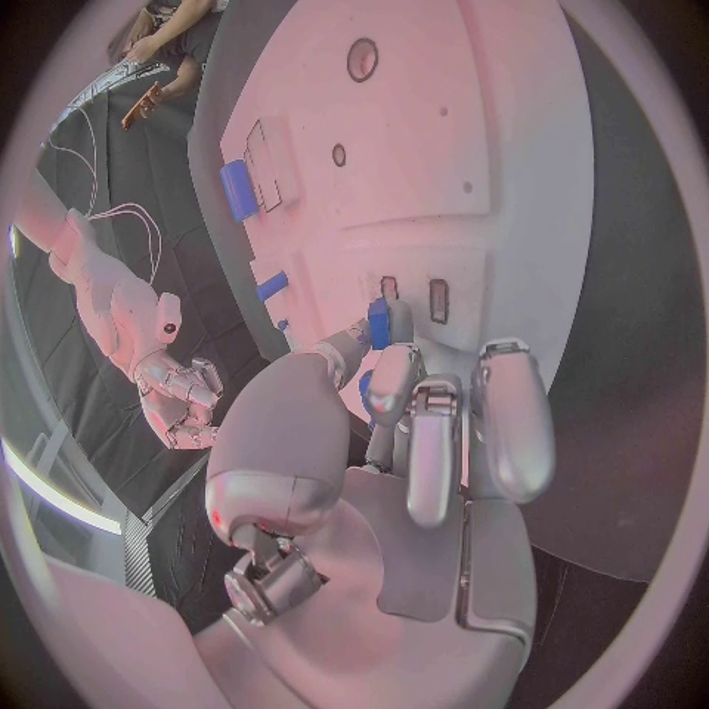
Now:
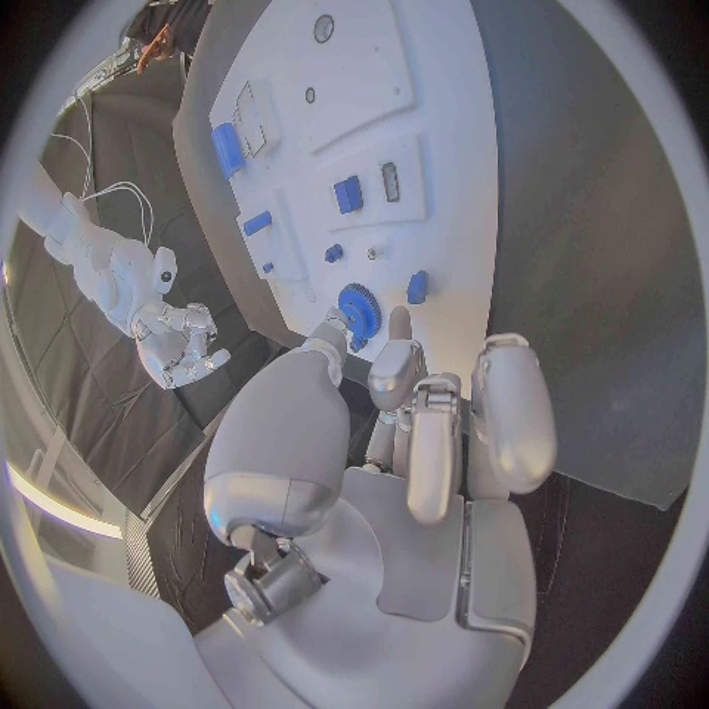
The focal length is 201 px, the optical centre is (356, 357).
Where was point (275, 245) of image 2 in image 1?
[292, 308]
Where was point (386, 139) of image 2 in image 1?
[439, 244]
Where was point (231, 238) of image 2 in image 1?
[244, 276]
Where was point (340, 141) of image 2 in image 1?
[377, 226]
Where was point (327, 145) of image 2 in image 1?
[359, 227]
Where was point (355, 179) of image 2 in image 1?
[392, 282]
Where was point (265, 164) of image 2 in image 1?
[282, 219]
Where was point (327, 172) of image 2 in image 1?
[357, 258]
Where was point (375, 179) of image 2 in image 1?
[420, 292]
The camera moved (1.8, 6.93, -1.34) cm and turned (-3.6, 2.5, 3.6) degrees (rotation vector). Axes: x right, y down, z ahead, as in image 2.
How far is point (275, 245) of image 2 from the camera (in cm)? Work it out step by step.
Match in image 1: (292, 308)
Lens distortion: too large to triangulate
Estimated depth ≈ 26.3 cm
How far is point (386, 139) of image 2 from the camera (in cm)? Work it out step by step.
Match in image 1: (439, 244)
Lens distortion: too large to triangulate
Estimated depth ≈ 11.7 cm
